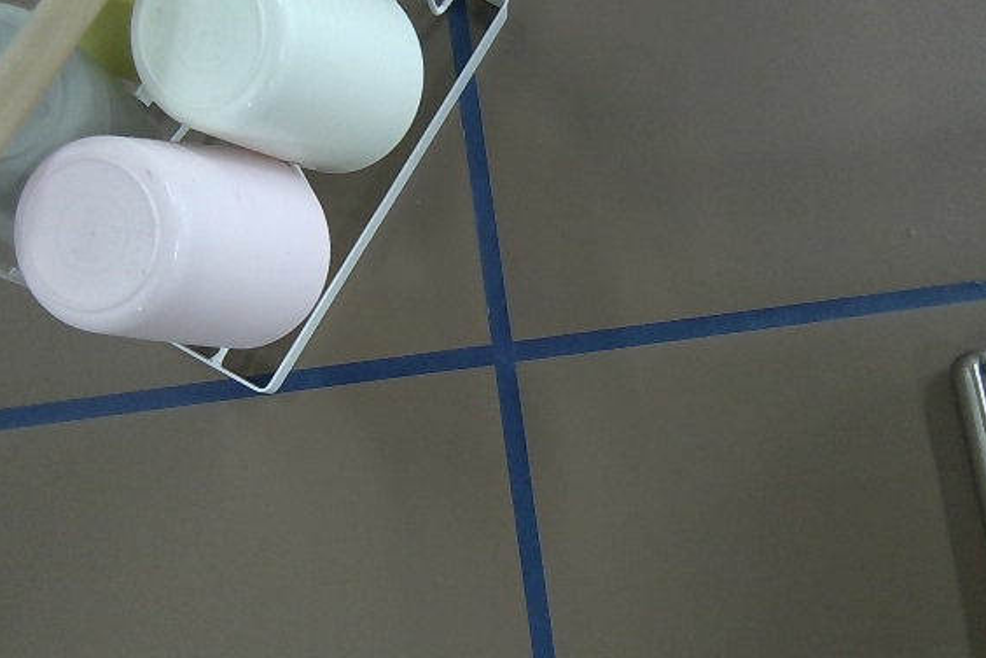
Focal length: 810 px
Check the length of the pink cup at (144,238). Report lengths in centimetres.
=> 9.7cm
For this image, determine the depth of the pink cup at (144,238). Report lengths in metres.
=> 0.227m
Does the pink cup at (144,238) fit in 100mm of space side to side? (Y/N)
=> Y
